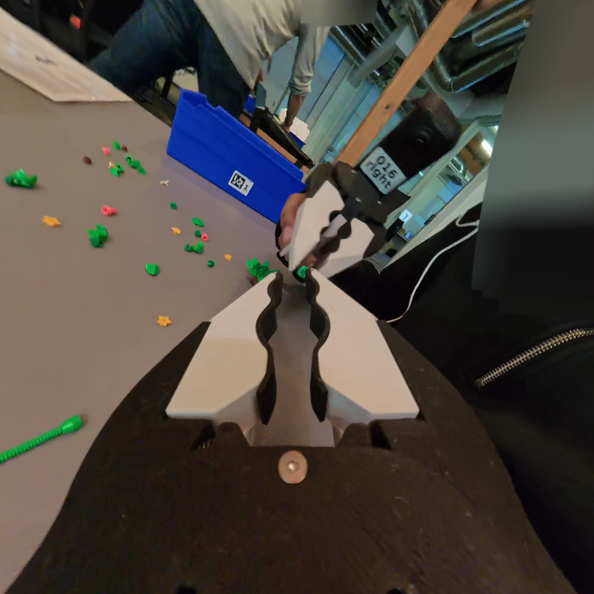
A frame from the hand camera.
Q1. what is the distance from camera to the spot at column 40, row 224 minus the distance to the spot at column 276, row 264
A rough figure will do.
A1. -8 inches

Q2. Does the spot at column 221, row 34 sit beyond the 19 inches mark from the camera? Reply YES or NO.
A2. YES

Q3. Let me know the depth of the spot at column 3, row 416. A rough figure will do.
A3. 4 inches

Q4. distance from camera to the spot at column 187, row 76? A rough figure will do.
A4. 188 inches

